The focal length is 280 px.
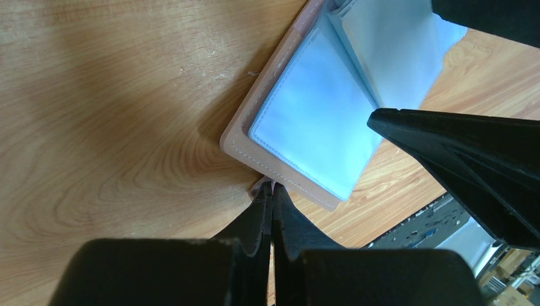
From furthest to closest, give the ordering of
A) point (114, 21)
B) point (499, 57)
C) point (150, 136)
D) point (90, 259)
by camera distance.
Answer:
point (499, 57) > point (150, 136) > point (114, 21) > point (90, 259)

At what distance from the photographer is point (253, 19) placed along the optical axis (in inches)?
4.20

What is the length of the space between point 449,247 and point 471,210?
15.84 inches

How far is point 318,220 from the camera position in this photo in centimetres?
20.4

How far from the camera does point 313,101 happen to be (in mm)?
125

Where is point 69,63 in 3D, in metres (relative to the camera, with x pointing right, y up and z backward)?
(-0.063, 0.028, -0.083)

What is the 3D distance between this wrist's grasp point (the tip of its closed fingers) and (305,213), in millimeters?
53

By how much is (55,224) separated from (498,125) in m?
0.162

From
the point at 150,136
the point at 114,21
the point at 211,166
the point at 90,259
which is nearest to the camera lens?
the point at 90,259

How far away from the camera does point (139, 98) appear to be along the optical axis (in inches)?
3.89

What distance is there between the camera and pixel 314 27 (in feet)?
0.371

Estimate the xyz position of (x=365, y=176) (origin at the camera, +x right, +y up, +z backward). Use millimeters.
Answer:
(68, -16, -208)

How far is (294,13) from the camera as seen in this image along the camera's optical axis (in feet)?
0.375

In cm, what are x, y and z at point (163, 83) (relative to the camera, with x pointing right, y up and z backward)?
(-4.1, 2.6, -10.1)

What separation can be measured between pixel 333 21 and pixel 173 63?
6.7 cm

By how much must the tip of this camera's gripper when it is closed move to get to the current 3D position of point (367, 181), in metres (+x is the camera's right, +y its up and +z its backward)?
(0.073, -0.002, -0.064)

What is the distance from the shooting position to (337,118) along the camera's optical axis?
0.138 meters

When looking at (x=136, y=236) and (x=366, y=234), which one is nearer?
(x=136, y=236)

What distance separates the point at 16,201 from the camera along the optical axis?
0.309 feet

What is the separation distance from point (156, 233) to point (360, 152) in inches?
4.63

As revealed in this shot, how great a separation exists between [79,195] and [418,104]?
7.23 inches

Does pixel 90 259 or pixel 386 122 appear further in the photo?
pixel 386 122

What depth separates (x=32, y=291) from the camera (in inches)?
4.45

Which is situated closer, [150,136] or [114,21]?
[114,21]

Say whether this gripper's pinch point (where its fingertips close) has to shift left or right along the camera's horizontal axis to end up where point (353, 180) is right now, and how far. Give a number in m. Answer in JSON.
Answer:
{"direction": "right", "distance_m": 0.048}

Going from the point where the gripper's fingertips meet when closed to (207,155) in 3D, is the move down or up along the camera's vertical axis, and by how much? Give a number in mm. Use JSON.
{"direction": "up", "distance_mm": 18}

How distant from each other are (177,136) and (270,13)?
0.205 feet
